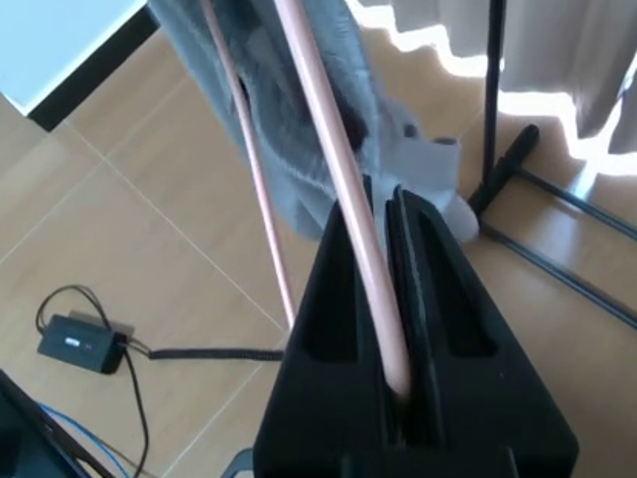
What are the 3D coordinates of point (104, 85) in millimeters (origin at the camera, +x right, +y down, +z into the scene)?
(-673, -484, 1587)

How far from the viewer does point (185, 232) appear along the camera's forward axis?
1310 millimetres

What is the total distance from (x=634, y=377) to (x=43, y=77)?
1.797 meters

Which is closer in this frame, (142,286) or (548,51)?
(548,51)

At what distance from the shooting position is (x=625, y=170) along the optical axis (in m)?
0.987

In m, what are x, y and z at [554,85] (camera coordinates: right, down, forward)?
(0.498, -0.324, 1.014)

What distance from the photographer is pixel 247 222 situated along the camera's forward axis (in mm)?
1257

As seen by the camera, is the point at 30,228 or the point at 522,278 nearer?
the point at 522,278

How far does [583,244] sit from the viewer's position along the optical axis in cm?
97.4

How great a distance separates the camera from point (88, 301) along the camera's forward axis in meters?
1.345

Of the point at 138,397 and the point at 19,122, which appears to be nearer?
the point at 138,397

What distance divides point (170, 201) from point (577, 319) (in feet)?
3.358

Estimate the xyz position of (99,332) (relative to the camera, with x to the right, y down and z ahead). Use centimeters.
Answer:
(-52.9, 22.6, 124.1)

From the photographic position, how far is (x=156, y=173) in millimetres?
1404

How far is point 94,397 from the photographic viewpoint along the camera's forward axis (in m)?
1.248

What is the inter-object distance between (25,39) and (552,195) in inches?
60.49

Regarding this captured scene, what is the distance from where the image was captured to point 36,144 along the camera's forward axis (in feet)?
5.267

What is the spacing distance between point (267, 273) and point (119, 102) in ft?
2.531

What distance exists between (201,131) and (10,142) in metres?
0.722

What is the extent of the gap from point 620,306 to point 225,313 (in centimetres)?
84.5

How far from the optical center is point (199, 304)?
1.231 meters
